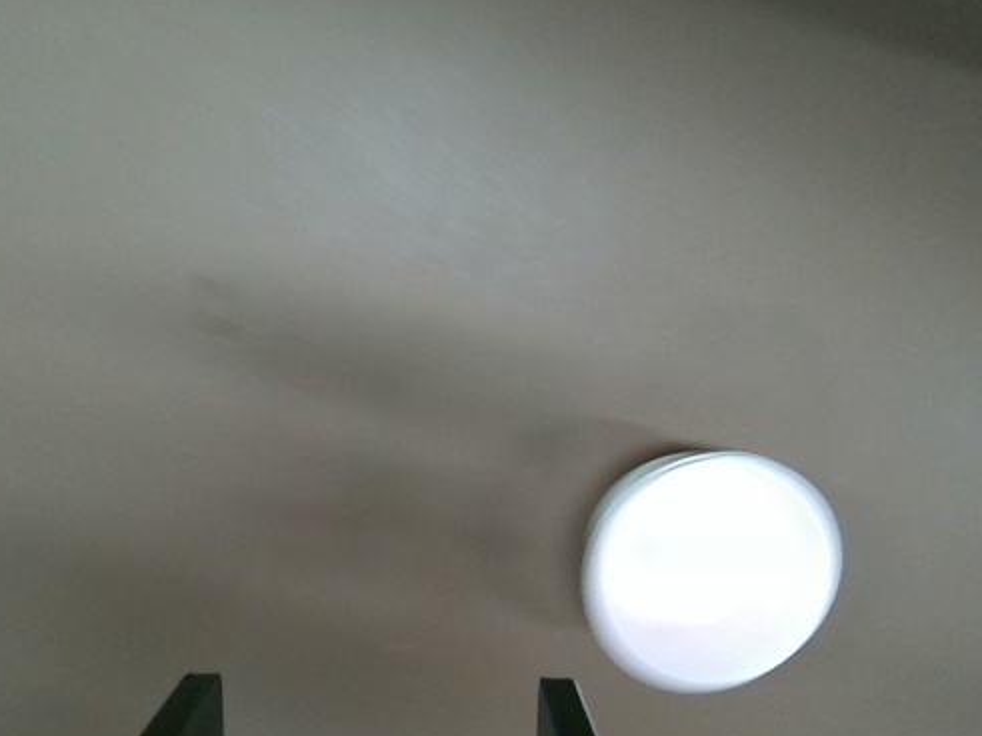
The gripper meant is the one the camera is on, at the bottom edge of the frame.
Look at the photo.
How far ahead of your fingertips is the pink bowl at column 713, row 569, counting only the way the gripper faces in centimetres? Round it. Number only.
25
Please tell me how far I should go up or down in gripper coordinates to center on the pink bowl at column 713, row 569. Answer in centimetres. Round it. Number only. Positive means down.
4
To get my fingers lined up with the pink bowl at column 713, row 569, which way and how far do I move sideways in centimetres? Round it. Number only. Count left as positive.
-16
